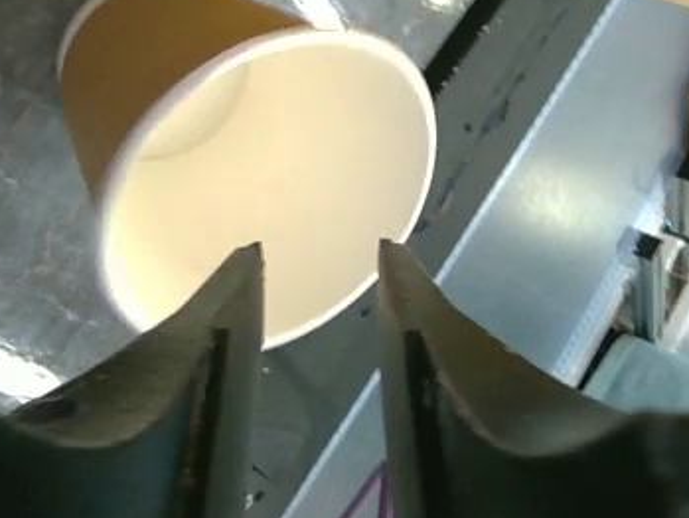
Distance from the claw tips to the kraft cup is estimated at ten centimetres.
